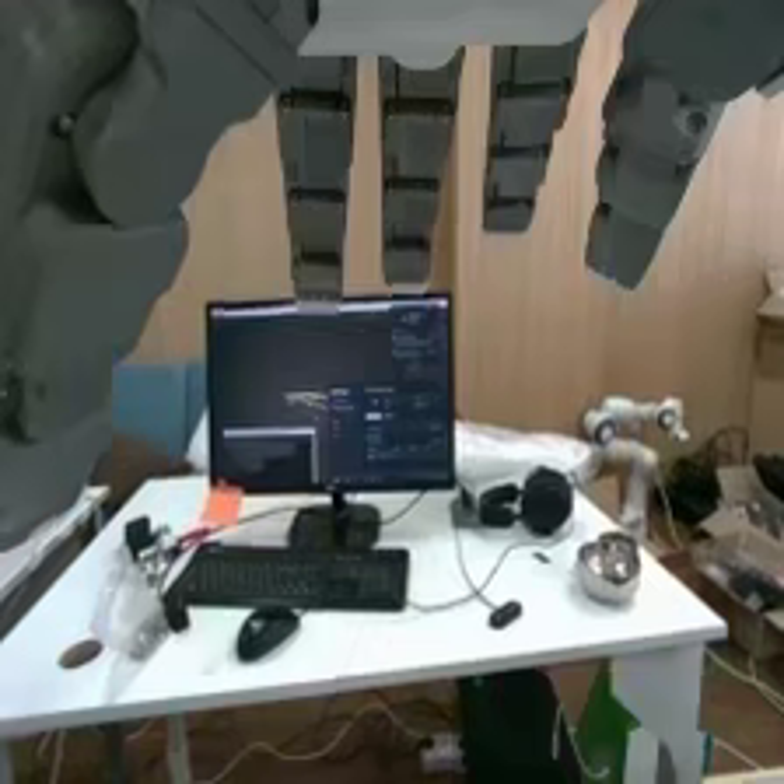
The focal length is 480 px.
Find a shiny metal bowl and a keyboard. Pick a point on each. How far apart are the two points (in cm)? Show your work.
Shiny metal bowl: at (607, 568), depth ≈ 85.6 cm
Keyboard: at (218, 575), depth ≈ 91.6 cm
Difference in the image plane ≈ 71.9 cm
Depth difference = 91.6 − 85.6 = 6.0 cm
Total distance = √(difference in the image plane² + depth difference²) = √(71.9² + 6.0²) = 72.1 cm
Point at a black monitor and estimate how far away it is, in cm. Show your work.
Pixel: (351, 397)
Edges: (213, 426), (454, 417)
Apparent size = √((454 − 213)² + (426 − 417)²) = 241 px
Real size ≈ 52.7 cm
Depth = focal length × real size / apparent size = 480 × 52.7 / 241 = 105.0 cm
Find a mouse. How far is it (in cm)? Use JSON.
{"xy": [264, 631], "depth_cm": 75.1}
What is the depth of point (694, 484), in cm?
287.6
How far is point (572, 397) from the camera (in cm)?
277.4
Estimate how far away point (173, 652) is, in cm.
75.1
